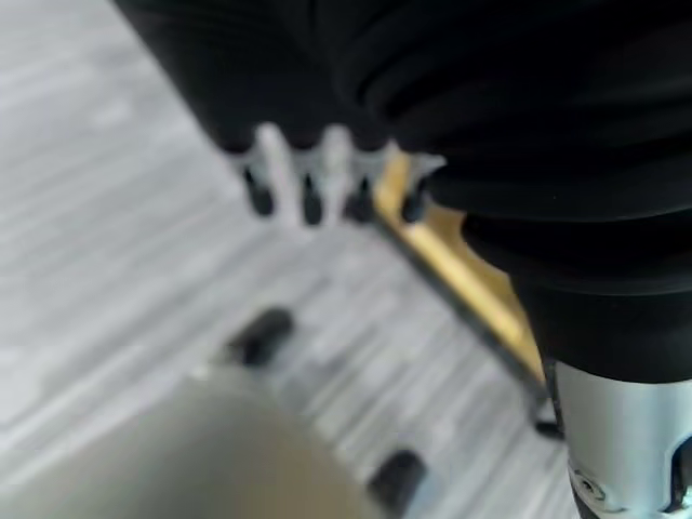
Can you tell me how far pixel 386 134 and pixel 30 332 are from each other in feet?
2.001

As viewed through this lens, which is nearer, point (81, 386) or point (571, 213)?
point (571, 213)

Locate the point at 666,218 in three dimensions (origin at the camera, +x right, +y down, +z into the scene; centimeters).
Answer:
(5.9, -1.1, 6.4)

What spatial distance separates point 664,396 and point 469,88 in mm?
97

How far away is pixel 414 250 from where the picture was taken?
2.149 feet

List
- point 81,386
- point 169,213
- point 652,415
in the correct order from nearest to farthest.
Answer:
1. point 652,415
2. point 81,386
3. point 169,213

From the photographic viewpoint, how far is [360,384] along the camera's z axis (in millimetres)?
554

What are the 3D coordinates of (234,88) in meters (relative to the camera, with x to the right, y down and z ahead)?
(-0.030, -0.048, 0.086)

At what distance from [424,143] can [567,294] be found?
0.177 ft

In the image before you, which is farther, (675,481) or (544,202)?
(675,481)

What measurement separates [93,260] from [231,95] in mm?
576

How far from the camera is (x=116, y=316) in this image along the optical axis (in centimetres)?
50.9

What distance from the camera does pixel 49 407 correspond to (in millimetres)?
457

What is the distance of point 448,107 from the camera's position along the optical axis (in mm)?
62

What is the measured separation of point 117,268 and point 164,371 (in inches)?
7.13

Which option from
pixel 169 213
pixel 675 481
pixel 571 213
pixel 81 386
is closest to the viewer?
pixel 571 213

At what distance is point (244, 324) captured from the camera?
1.784ft

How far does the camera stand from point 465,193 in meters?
0.075

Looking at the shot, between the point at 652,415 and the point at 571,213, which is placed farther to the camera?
the point at 652,415

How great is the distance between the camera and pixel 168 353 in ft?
1.660

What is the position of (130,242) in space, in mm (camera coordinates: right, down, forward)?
(-360, -58, 548)

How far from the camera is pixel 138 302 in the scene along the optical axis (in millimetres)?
521

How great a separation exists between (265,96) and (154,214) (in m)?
0.578
